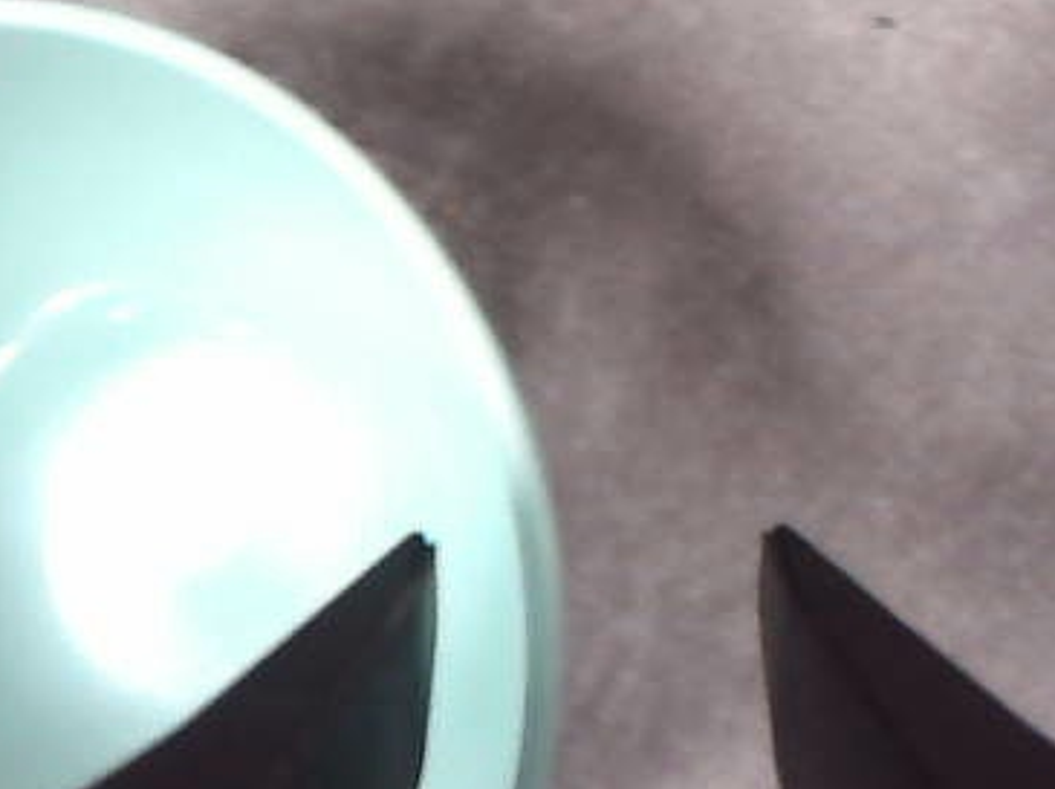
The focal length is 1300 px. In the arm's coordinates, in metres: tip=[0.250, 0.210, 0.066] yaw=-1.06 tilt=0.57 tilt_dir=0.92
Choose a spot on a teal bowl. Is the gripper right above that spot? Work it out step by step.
Teal bowl: at (65, 365)
Spot straight below the gripper: (675, 546)
Offset right in the picture ≈ -0.079 m
Offset up in the picture ≈ 0.021 m
Picture right, in the arm's axes = (cos(yaw), sin(yaw)) = (cos(-1.06), sin(-1.06)) = (0.489, -0.872)
Picture up, in the arm's axes = (-sin(yaw), cos(yaw)) = (0.872, 0.489)
Move = offset right × picture right + offset up × picture up = -0.079 × (0.489, -0.872) + 0.021 × (0.872, 0.489) = (-0.020, 0.079) m
Goal = tip + move = (0.250, 0.210) + (-0.020, 0.079) = (0.230, 0.289) m
Length of the move = √((-0.020)² + 0.079²) = 0.081 m
Lined up (within 0.02 m)? 0.081 ≥ 0.02, so no
